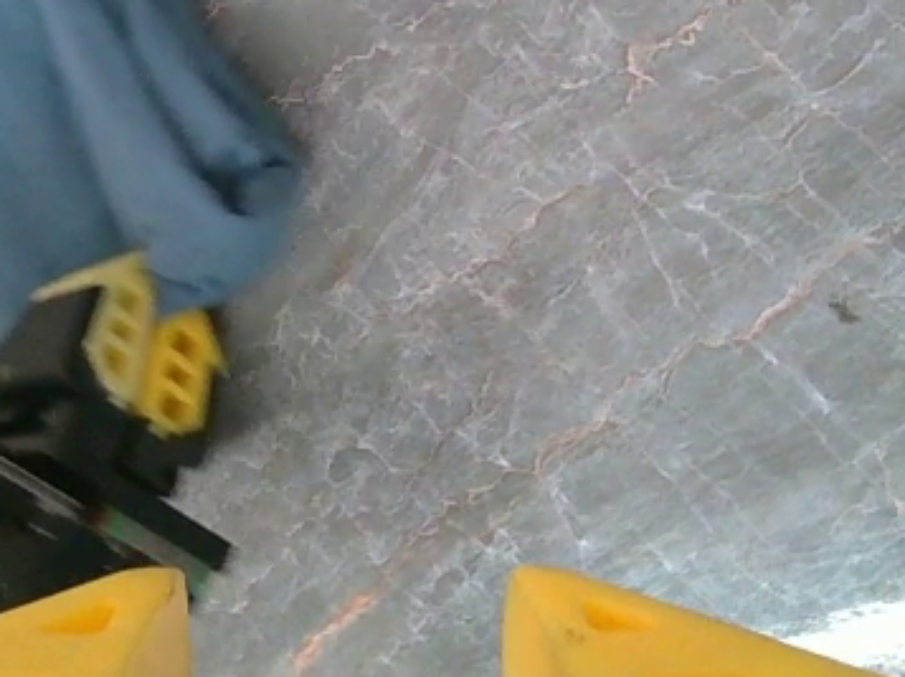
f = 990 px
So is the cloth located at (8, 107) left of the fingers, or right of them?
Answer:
left
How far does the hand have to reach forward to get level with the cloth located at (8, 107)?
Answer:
26.0 centimeters
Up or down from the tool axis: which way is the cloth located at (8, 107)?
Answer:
down
